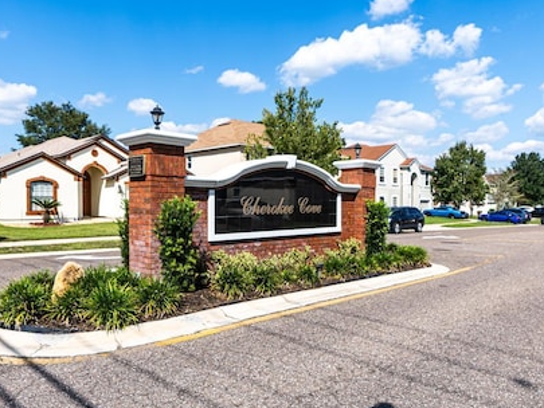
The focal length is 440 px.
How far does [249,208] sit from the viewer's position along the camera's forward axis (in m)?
9.57

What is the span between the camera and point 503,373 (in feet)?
16.1

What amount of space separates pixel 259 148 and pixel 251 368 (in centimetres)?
1900

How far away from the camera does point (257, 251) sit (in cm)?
971

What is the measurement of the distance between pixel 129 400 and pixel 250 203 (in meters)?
5.97

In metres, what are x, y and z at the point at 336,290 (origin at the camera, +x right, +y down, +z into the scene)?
(1.32, 1.79, 8.96)

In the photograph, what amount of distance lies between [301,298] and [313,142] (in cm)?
1427

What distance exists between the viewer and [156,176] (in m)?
7.84

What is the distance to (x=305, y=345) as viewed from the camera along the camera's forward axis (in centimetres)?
562

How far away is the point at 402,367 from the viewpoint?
4.98 meters

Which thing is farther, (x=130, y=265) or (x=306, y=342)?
(x=130, y=265)

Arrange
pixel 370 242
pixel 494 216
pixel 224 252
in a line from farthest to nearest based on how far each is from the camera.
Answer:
pixel 494 216 > pixel 370 242 > pixel 224 252

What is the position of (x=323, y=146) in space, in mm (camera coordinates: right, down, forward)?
(2515, -2799, 21867)

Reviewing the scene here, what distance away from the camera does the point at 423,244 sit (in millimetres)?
20194

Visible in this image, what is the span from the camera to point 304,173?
1073 cm

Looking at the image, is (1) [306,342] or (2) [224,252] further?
(2) [224,252]

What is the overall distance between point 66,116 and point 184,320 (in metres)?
68.8

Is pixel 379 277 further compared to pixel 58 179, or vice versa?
pixel 58 179

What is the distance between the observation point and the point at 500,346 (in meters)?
5.80

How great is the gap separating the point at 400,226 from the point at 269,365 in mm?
25073

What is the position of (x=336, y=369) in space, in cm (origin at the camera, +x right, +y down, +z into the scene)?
(72, 187, 485)

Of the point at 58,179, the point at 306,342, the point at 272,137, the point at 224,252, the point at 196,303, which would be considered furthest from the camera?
the point at 58,179

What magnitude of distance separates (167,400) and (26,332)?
3.07 metres
